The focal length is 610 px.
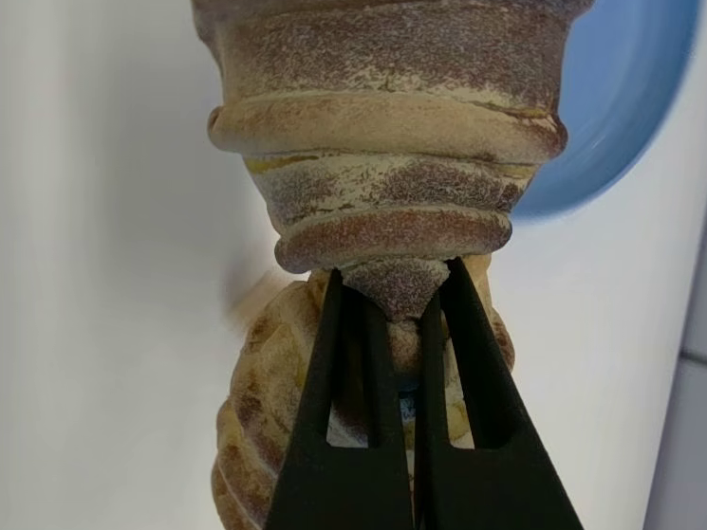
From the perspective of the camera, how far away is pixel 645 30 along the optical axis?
0.350m

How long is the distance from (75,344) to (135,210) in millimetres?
62

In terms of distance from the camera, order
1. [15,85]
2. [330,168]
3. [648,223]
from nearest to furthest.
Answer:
[330,168], [15,85], [648,223]

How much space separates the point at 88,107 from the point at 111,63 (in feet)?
0.066

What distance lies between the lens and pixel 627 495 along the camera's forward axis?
1.383ft

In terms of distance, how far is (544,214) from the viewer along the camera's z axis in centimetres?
33.9

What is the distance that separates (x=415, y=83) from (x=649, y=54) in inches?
12.15

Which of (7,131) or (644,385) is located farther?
(644,385)

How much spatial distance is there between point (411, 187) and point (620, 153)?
288mm

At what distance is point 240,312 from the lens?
11.11 inches

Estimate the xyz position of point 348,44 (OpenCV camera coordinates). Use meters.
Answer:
(-0.001, -0.036, 0.100)

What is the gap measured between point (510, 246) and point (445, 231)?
0.250 meters

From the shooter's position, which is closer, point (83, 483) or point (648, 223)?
point (83, 483)

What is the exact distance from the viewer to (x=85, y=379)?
25.4 cm

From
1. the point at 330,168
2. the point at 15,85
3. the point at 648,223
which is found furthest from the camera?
the point at 648,223

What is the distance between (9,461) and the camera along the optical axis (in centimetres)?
24.3

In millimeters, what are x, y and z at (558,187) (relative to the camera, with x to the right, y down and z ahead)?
(114, -43, 345)

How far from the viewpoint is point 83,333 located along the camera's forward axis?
0.252 m

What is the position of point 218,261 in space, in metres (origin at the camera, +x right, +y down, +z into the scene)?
(-0.061, -0.002, 0.275)

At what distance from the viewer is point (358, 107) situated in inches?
3.95

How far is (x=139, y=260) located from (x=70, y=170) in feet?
0.148

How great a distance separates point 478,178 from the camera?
0.354 ft

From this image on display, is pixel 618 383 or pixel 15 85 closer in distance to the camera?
pixel 15 85
